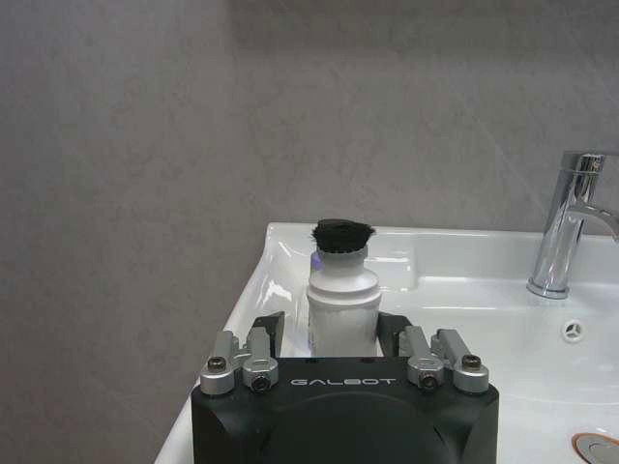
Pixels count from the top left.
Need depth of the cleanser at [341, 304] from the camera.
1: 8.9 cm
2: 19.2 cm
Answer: 2
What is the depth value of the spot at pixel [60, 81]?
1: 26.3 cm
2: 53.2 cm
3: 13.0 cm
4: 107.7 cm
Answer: 2
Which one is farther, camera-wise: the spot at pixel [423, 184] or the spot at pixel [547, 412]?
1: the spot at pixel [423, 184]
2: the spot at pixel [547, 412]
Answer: 1
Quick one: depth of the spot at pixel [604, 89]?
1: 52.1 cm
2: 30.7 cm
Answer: 1
